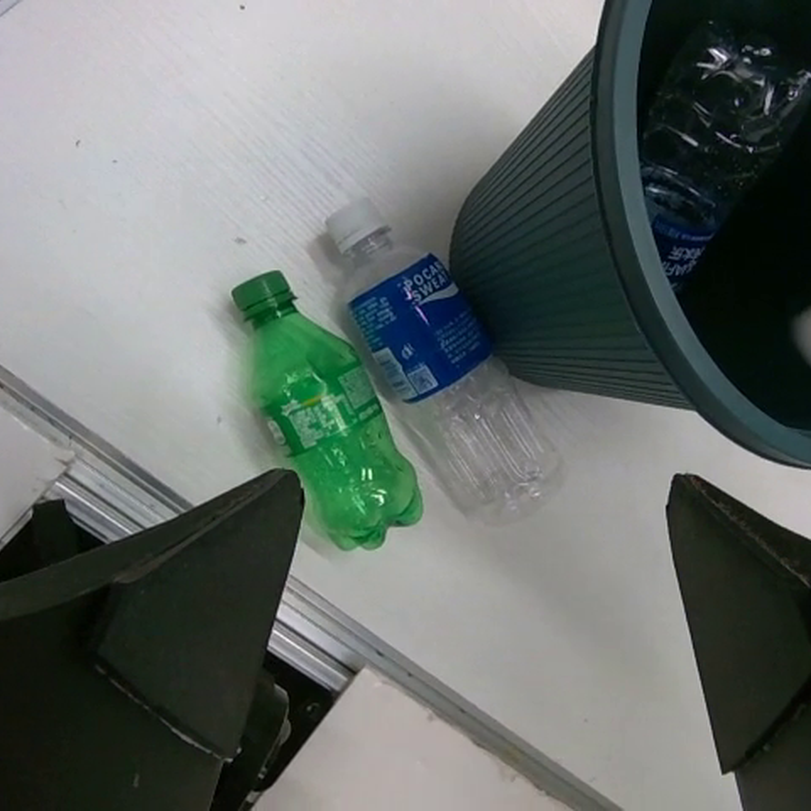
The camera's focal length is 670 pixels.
quick one: does the green bottle seen at (311, 392) move right or left to get to the bin seen at (553, 252)?
Answer:
right
On screen, must the bin seen at (553, 252) move down or up to reach the green bottle seen at (311, 392)?
Answer:
down
